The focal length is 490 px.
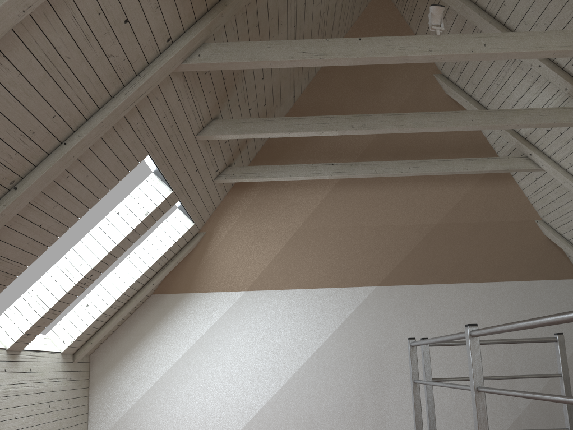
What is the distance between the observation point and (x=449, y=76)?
3231 mm

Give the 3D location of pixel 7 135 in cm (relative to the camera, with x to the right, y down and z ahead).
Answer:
(-88, -25, 160)

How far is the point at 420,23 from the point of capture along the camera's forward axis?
309 cm

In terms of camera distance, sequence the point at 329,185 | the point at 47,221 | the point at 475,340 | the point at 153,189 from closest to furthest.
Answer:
1. the point at 475,340
2. the point at 47,221
3. the point at 153,189
4. the point at 329,185

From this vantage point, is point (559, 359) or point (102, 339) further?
point (102, 339)

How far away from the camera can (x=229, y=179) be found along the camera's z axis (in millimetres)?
3138

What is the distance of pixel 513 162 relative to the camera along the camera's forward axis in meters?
3.16

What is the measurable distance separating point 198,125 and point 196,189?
611 millimetres

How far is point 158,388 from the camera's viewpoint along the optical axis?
3.53 metres

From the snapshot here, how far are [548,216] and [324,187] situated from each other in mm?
1602

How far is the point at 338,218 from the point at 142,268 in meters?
1.42

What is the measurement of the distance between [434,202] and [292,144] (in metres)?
1.09

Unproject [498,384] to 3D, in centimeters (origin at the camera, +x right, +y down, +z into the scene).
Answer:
(157, 125, 353)

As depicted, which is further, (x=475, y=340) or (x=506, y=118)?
(x=506, y=118)

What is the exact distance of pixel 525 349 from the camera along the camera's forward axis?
142 inches

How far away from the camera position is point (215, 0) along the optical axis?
6.45ft

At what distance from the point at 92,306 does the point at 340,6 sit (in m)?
2.38

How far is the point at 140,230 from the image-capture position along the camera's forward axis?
281 cm

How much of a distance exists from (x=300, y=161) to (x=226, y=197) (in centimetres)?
57

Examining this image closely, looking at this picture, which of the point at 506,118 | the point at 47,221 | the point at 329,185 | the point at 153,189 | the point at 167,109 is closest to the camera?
the point at 47,221

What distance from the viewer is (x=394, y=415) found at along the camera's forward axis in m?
3.47

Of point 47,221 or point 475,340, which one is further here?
point 47,221

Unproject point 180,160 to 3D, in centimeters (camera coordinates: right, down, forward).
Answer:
(-55, -28, 261)
